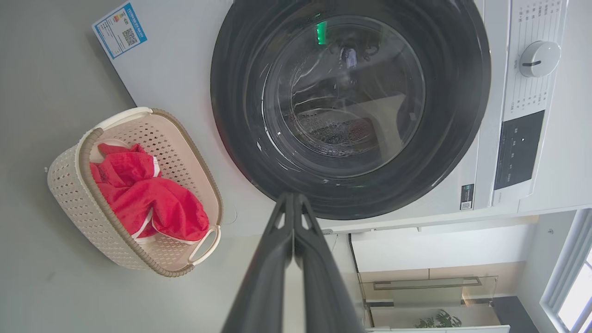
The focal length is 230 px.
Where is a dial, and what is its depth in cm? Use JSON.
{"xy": [538, 58], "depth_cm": 30.2}
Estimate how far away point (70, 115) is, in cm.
39.5
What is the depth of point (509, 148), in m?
0.391
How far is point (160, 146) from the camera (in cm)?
44.1
